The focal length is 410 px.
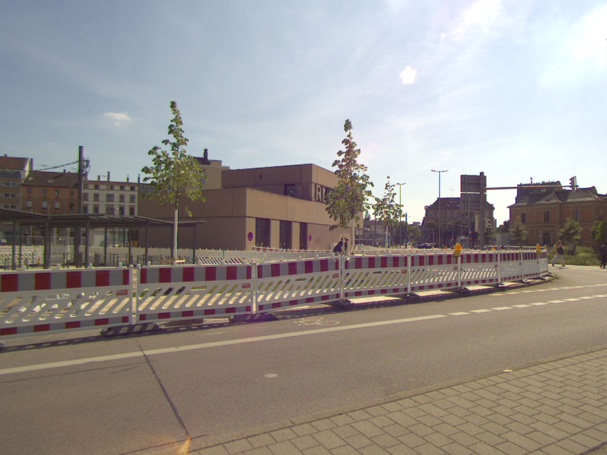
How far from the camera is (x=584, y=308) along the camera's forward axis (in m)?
8.50

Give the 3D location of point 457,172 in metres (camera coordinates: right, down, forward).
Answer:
(10.60, -3.62, 27.99)

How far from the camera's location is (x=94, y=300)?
33.0 ft

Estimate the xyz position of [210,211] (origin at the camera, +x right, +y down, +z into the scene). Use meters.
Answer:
(-5.88, -0.96, 26.55)

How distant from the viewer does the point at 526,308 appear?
8430 mm

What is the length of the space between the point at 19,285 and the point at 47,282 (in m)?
0.34

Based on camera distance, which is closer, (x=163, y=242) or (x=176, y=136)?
(x=176, y=136)

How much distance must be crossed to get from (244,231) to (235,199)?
205 centimetres

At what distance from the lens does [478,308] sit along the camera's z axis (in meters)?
8.66

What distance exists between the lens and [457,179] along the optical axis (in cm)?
2811

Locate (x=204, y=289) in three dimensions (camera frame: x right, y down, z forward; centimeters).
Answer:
(-306, 184, 1297)

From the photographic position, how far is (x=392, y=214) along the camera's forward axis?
91.7 ft

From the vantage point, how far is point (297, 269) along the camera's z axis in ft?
28.5

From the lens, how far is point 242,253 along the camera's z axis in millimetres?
22114

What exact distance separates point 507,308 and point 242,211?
18.8 meters

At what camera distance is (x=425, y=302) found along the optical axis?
33.0ft

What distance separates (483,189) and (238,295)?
22.7 m

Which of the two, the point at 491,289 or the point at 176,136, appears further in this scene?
the point at 176,136

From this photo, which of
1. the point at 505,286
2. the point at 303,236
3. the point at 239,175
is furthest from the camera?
the point at 239,175

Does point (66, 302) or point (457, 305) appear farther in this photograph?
point (66, 302)

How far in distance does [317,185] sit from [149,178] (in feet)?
73.1

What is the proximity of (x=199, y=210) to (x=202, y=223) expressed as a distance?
89 centimetres

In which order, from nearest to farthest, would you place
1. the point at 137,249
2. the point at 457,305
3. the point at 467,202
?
the point at 457,305, the point at 137,249, the point at 467,202
